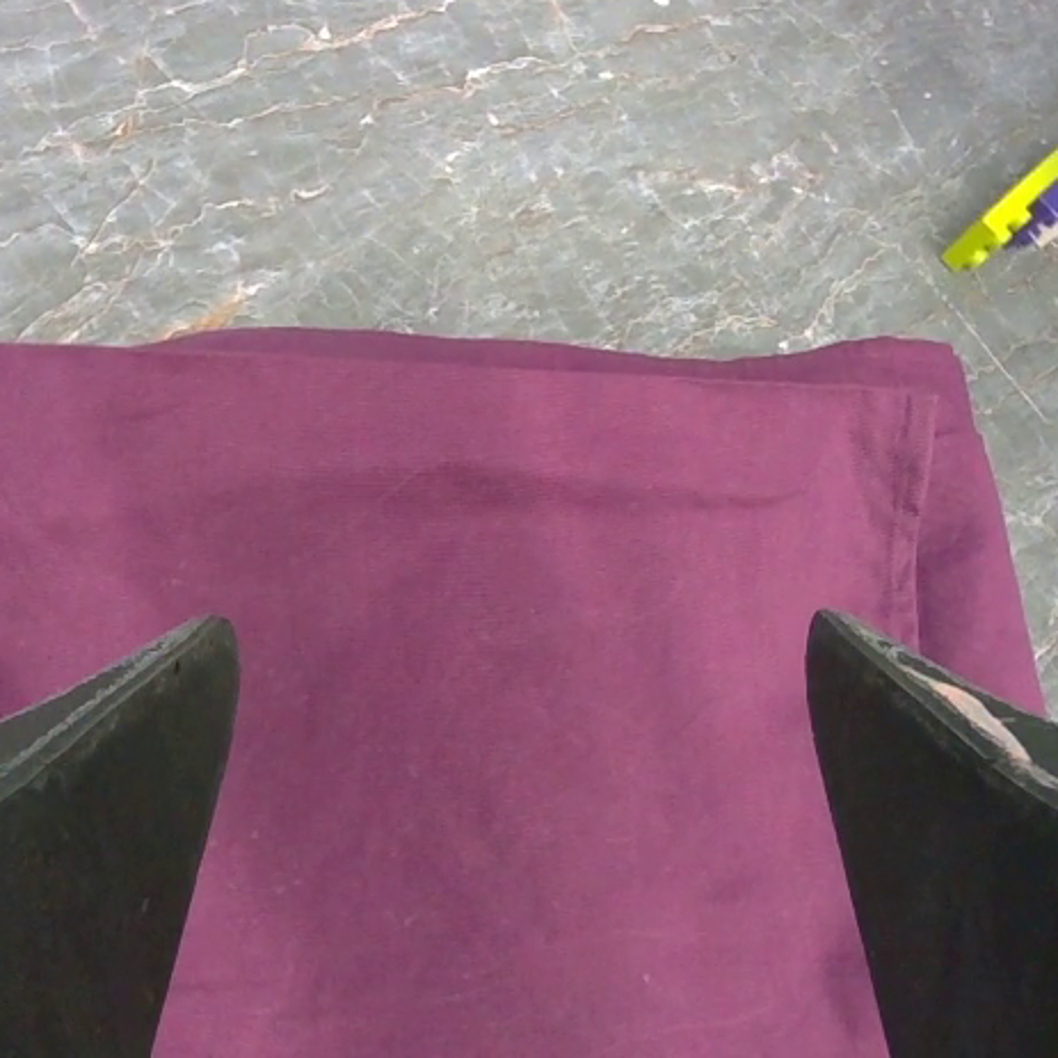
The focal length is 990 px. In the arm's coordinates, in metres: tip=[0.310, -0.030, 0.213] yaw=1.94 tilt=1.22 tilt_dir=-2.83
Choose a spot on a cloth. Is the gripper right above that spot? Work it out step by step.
Cloth: at (517, 538)
Spot straight below the gripper: (439, 738)
Gap right in the picture ≈ 0.021 m
Gap up in the picture ≈ 0.059 m
Picture right, in the arm's axes = (cos(yaw), sin(yaw)) = (cos(1.94), sin(1.94)) = (-0.361, 0.933)
Picture up, in the arm's axes = (-sin(yaw), cos(yaw)) = (-0.933, -0.361)
Move = gap right × picture right + gap up × picture up = 0.021 × (-0.361, 0.933) + 0.059 × (-0.933, -0.361) = (-0.063, -0.002) m
Goal = tip + move = (0.310, -0.030) + (-0.063, -0.002) = (0.247, -0.032) m
Distance to move = √((-0.063)² + (-0.002)²) = 0.063 m
Lined up (within 0.02 m)? 0.063 ≥ 0.02, so no
